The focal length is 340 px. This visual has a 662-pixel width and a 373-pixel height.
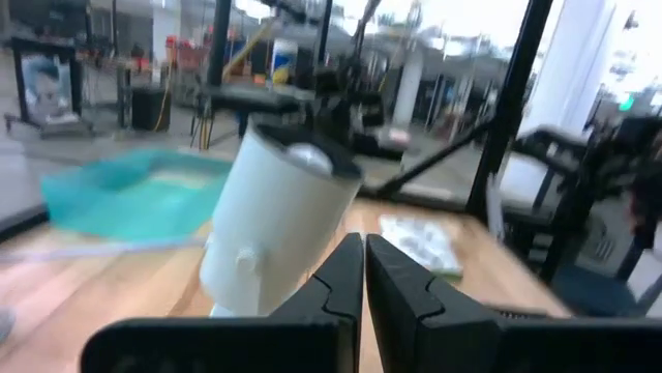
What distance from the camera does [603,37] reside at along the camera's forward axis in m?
2.816

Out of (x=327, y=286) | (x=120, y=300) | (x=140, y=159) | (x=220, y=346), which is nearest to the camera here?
(x=220, y=346)

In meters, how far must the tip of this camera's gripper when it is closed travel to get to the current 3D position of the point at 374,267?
0.023

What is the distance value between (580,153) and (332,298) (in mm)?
855

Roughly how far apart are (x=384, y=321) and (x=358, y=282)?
0.017 metres

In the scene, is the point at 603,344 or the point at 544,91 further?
the point at 544,91

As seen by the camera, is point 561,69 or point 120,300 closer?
point 120,300

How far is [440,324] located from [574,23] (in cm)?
382.4

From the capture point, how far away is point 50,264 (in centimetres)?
30.7

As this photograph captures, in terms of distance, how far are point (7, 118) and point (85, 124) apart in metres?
0.561

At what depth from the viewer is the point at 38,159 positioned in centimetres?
219.3

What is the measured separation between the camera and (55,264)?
1.009ft

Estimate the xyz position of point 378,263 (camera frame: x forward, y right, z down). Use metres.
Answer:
(0.085, 0.011, 0.019)

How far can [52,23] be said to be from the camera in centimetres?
310.2

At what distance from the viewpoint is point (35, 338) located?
240mm

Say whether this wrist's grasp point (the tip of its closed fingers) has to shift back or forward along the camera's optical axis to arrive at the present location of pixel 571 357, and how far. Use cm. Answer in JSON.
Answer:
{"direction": "back", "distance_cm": 7.4}

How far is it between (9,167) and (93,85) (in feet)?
5.792

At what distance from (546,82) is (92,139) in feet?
13.074

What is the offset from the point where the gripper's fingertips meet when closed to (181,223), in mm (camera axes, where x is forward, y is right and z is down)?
(291, -193, 21)

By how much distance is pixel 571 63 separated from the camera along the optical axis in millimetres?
2963

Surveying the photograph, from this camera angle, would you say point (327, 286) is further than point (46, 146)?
No

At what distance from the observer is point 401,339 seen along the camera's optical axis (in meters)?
0.069

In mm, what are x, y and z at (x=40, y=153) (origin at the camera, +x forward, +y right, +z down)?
(2277, -2016, -246)

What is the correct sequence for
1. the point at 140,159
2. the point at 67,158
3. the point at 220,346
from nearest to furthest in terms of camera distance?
the point at 220,346
the point at 140,159
the point at 67,158

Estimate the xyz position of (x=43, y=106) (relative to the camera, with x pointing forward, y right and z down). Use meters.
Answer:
(3.103, -2.718, -0.781)

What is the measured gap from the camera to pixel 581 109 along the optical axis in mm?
2987

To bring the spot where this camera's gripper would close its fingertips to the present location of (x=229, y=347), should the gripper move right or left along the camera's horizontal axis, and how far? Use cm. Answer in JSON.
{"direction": "left", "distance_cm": 2.1}
